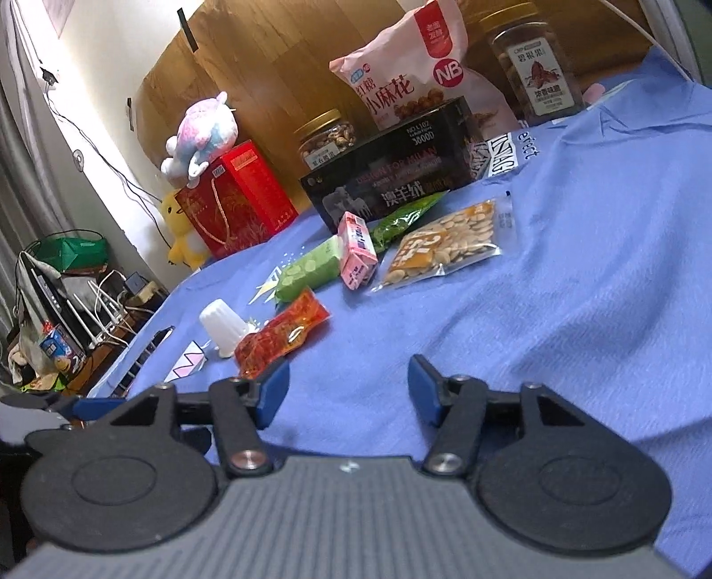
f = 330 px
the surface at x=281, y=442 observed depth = 16 centimetres
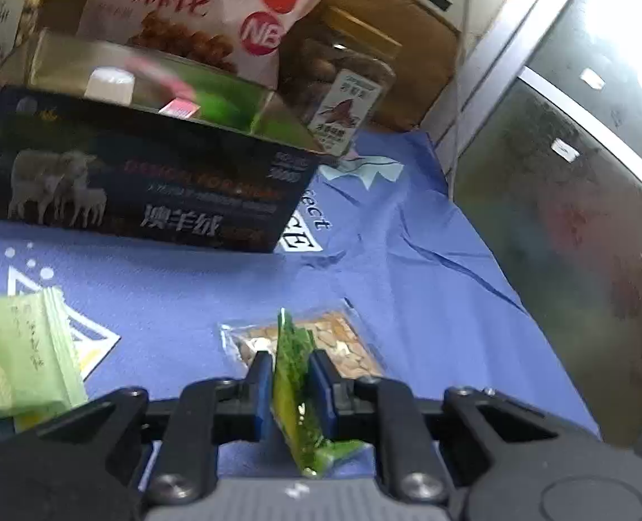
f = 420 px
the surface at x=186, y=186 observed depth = 22 centimetres
